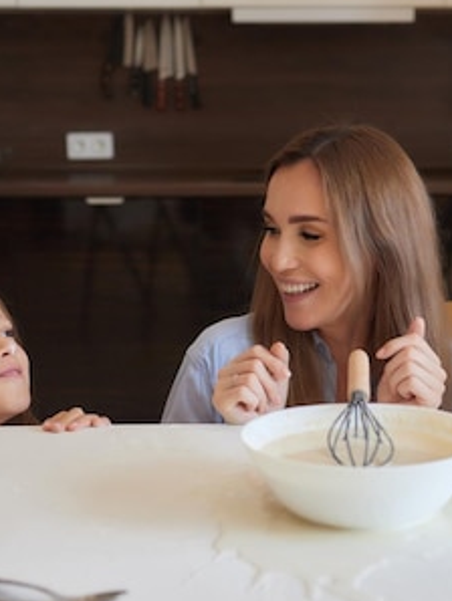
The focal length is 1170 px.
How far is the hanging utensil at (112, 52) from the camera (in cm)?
393.2
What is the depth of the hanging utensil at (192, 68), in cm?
392.4
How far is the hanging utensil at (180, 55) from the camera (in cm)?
389.9
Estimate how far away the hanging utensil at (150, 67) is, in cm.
392.8
